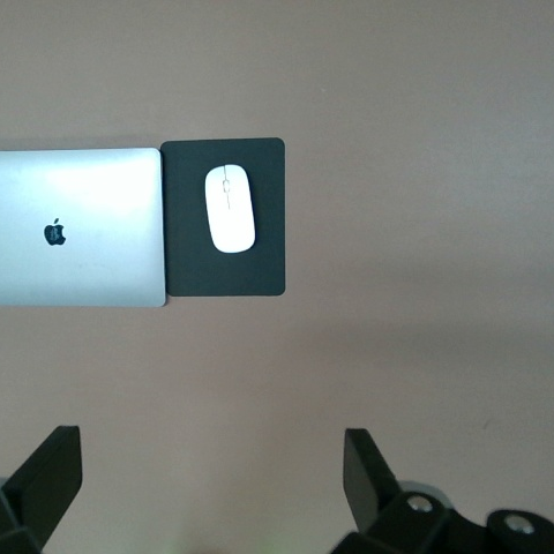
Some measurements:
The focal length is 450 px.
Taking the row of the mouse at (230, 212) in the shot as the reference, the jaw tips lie below it.
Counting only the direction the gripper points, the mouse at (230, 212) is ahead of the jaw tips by 42 cm.
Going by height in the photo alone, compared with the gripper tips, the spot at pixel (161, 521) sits lower.
